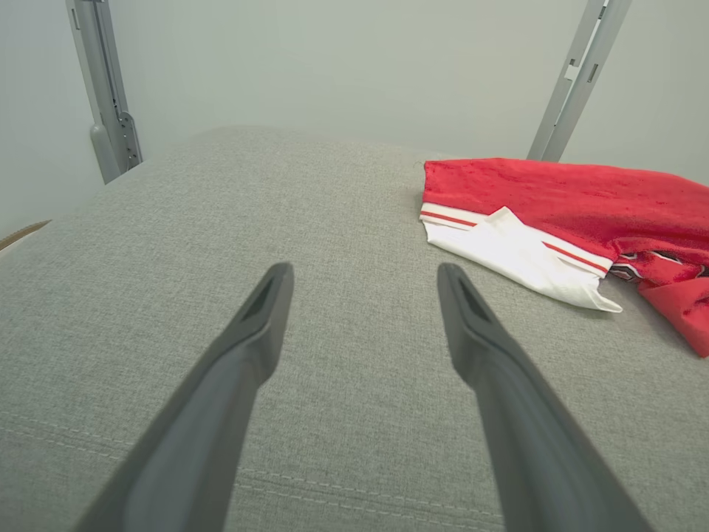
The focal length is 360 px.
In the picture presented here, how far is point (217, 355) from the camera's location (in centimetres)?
7.3

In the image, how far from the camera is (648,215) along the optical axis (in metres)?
0.285

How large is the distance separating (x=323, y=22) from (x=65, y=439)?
0.789 metres

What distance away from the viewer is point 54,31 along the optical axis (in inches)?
23.57

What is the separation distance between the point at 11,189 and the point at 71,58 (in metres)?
0.284

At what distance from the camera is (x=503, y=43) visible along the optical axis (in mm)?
692

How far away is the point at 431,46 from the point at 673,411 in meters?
0.728

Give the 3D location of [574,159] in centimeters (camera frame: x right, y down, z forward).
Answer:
(50.1, -24.2, 80.4)

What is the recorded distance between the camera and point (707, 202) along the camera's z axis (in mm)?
272

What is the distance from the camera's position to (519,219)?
318mm

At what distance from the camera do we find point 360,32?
0.710 meters

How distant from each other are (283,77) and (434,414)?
30.91 inches

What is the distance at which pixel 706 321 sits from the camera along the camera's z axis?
248mm

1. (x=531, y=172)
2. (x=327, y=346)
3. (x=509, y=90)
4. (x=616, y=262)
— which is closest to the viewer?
(x=327, y=346)

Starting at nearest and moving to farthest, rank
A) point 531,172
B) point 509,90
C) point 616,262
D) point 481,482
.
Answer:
point 481,482 → point 616,262 → point 531,172 → point 509,90

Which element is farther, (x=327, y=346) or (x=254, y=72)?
(x=254, y=72)

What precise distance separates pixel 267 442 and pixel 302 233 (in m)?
0.167

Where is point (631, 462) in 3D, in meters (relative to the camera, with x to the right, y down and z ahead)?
(0.160, 0.114, 0.205)

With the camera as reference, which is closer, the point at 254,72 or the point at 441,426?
the point at 441,426

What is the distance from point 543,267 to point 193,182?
338mm

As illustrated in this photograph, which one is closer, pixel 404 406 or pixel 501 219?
pixel 404 406

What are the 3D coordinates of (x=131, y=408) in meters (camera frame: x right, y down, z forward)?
(-0.125, 0.080, 0.202)

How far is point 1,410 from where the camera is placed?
7.74 inches
